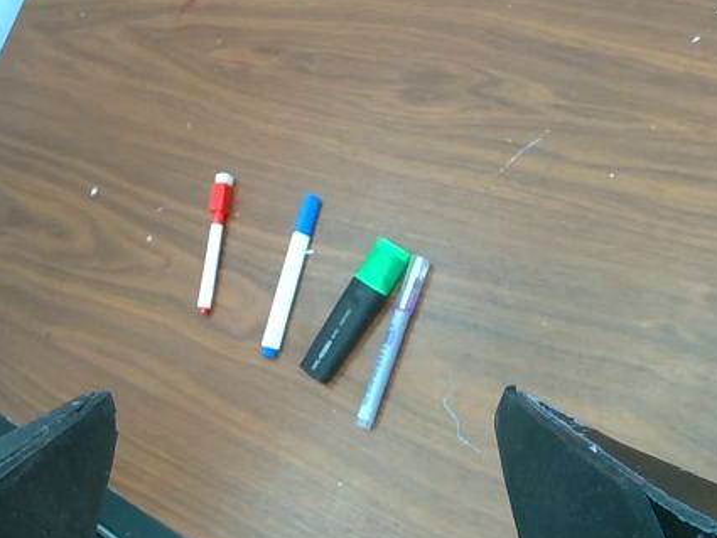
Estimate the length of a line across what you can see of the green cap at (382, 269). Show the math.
Physical span: about 3.3 cm
Edges: (371, 288), (396, 246)
Span in the image = sqrt((396 - 371)^2 + (288 - 246)^2) = 49 px
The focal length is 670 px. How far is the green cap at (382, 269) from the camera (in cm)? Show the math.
Depth = focal length * physical span / span in the image = 670 * 3.3 / 49 = 45.1 cm
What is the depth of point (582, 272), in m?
0.404
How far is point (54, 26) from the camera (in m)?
0.680
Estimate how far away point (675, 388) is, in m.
0.368
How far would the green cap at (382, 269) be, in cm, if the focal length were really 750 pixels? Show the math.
Depth = focal length * physical span / span in the image = 750 * 3.3 / 49 = 50.5 cm
